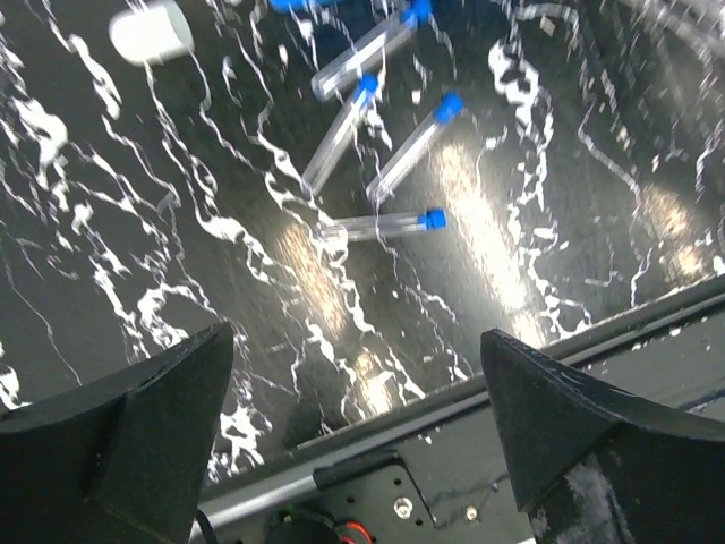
Input: Were this image turned on its side counterclockwise, would the blue-capped tube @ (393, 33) be shown above or below the small white cap @ (152, 34)?
Output: above
Input: Drawing a vertical divider line midway between the blue-capped tube and the small white cap @ (152, 34), which side of it is the blue-capped tube on, right or left?
Output: right
